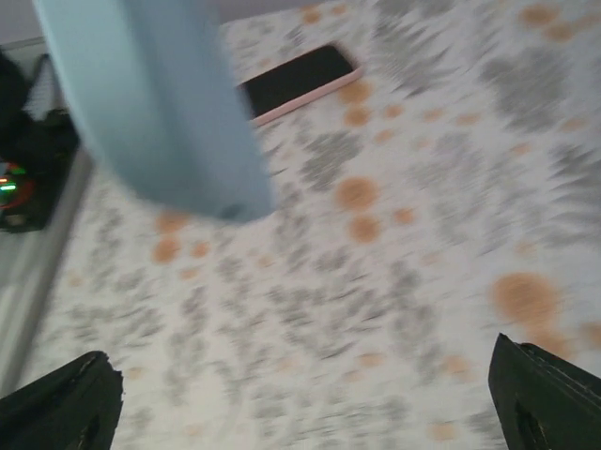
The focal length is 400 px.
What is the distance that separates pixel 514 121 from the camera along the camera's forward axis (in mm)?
401

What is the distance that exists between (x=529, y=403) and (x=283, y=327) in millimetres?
267

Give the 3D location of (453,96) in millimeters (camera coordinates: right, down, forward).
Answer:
(166, -140, 436)

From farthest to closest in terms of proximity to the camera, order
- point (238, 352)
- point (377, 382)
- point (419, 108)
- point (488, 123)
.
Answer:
point (419, 108), point (488, 123), point (238, 352), point (377, 382)

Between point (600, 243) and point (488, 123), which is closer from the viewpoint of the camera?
point (600, 243)

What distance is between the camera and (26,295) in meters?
0.415

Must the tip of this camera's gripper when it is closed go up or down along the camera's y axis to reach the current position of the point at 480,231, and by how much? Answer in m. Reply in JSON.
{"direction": "up", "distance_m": 0.029}

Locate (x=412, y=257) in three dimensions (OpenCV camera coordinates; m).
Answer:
(0.097, 0.028, 0.349)

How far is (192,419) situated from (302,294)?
0.133m

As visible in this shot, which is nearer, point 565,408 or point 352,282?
point 565,408

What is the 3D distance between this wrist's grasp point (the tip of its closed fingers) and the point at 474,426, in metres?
0.238

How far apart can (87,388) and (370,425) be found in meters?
0.250

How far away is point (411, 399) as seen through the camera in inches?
11.44

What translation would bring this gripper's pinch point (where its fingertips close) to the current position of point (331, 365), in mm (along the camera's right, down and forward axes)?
(22, 76, 221)

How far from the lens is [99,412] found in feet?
0.291

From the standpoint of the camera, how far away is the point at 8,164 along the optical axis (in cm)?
48.3

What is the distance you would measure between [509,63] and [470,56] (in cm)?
4.2

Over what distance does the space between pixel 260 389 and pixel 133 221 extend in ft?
0.770

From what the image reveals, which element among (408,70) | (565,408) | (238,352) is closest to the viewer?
(565,408)

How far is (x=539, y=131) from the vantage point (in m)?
0.388

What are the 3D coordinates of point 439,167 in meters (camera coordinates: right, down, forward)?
(0.136, -0.056, 0.391)

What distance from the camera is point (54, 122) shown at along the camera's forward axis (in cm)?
52.8

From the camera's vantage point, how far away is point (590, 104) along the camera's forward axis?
39.2 centimetres

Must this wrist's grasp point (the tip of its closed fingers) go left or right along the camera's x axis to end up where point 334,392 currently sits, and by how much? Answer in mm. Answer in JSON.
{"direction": "right", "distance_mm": 23}

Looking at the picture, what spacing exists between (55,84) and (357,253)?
0.528 m

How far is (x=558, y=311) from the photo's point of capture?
0.300 m

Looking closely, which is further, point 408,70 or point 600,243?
point 408,70
